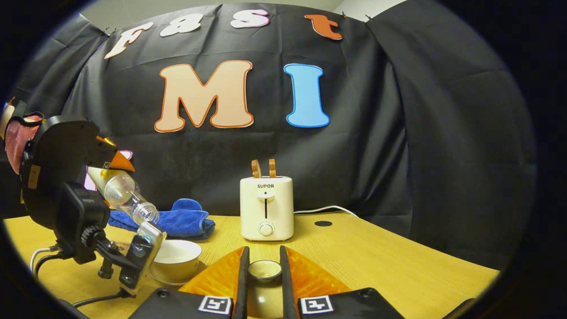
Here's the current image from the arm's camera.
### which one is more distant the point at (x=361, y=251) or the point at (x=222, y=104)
The point at (x=222, y=104).

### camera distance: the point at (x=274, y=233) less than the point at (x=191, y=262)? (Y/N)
N.

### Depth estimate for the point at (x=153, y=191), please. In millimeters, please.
584 mm.

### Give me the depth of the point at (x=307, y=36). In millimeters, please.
670 mm.

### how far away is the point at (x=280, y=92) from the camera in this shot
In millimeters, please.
644 mm.

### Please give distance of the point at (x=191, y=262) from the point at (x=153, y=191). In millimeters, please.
559 mm.

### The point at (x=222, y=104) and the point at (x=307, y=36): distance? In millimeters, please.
551 mm.

